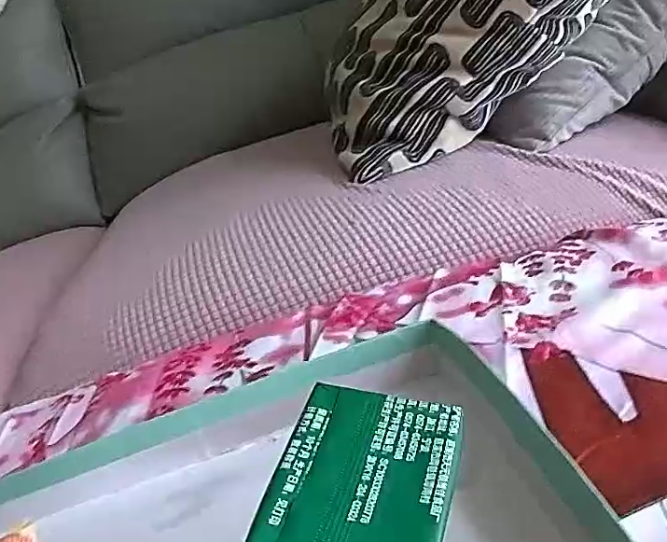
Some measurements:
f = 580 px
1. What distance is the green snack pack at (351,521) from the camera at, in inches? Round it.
approximately 4 inches
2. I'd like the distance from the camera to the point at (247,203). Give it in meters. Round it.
approximately 0.56 meters
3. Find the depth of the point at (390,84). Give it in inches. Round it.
approximately 21 inches
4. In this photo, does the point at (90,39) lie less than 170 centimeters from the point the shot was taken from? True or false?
true
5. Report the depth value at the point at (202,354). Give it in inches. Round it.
approximately 14 inches
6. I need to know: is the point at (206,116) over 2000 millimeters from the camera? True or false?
false
